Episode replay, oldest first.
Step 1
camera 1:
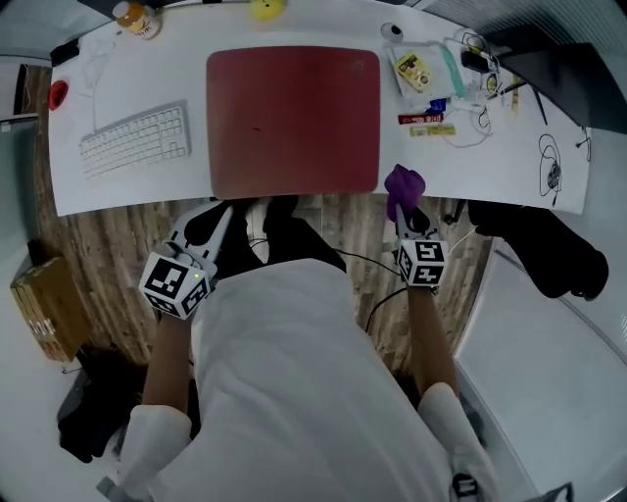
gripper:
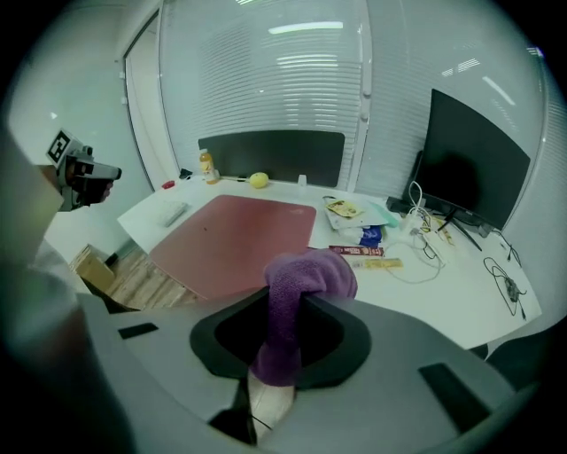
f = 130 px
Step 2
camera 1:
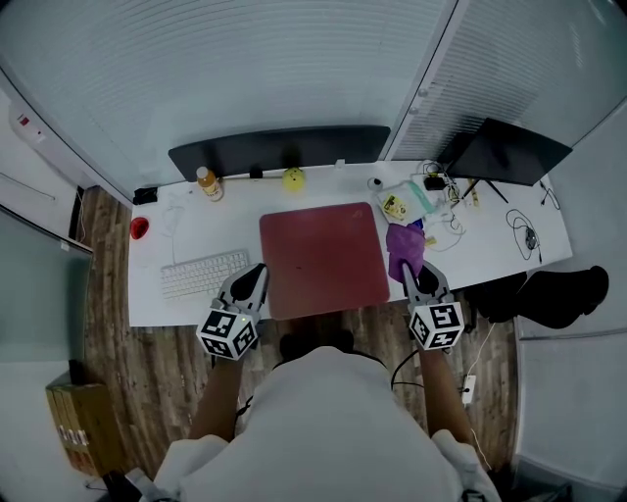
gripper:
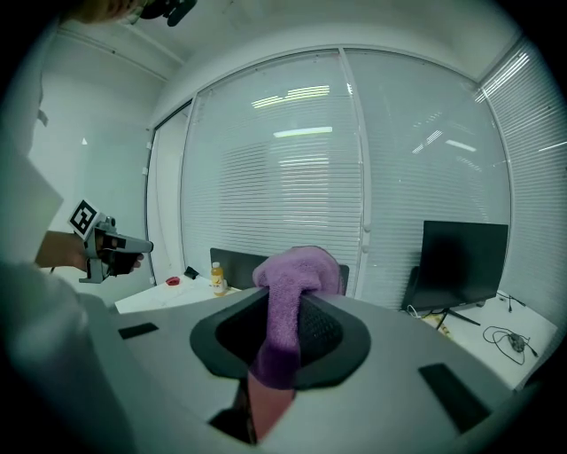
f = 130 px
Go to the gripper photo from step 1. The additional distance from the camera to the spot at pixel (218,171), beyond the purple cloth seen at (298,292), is 64.7 cm.
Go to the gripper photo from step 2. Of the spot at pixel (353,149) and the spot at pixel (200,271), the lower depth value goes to the spot at pixel (353,149).
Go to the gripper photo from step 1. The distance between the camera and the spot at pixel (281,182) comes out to 65.1 cm.
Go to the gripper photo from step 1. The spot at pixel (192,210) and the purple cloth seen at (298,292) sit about 56.1 cm from each other.
